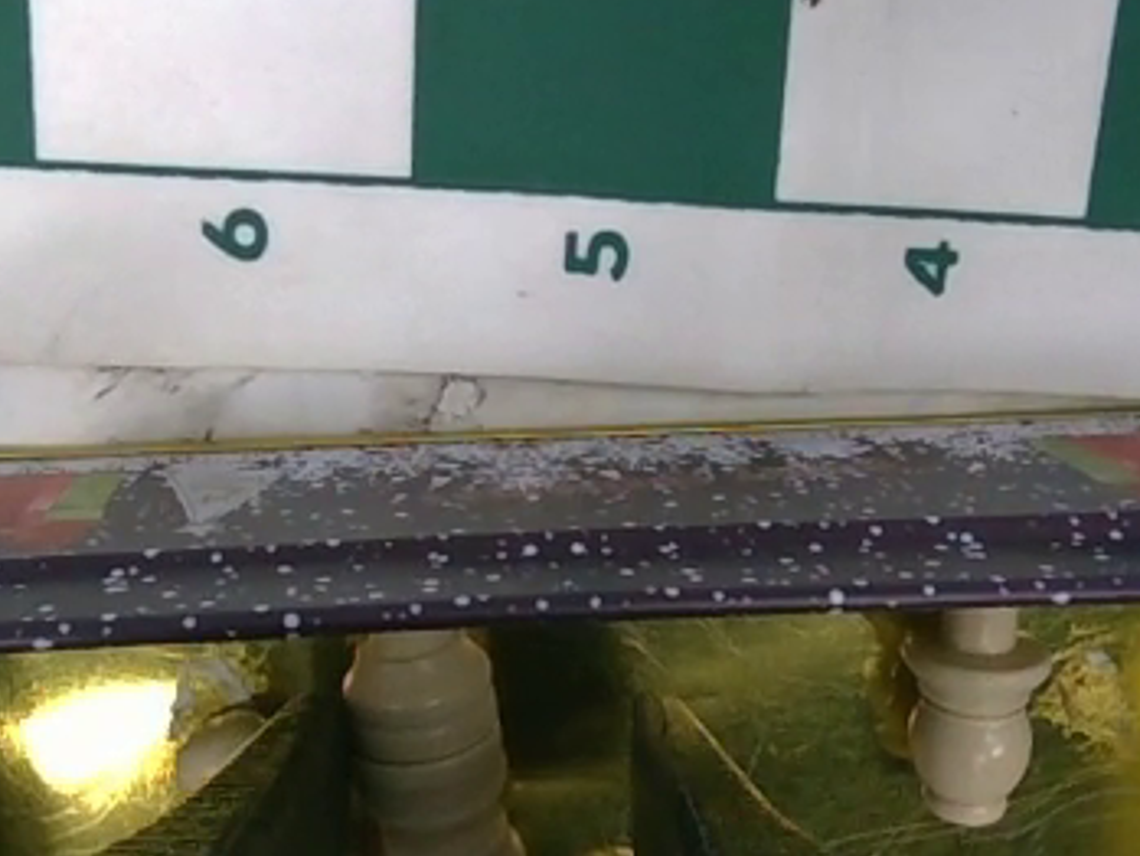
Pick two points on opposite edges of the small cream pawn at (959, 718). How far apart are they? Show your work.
Actual span ≈ 1.2 cm
Endpoints: (913, 721), (1027, 714)
Span in the image = sqrt((1027 - 913)^2 + (721 - 714)^2) = 114 px
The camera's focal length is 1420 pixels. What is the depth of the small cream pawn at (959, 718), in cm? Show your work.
Distance = focal length * actual span / span in the image = 1420 * 1.2 / 114 = 14.9 cm
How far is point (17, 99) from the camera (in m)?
0.138
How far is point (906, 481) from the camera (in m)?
0.126
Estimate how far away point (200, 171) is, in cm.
14.1
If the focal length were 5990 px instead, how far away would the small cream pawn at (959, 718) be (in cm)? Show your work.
Distance = focal length * actual span / span in the image = 5990 * 1.2 / 114 = 63.1 cm
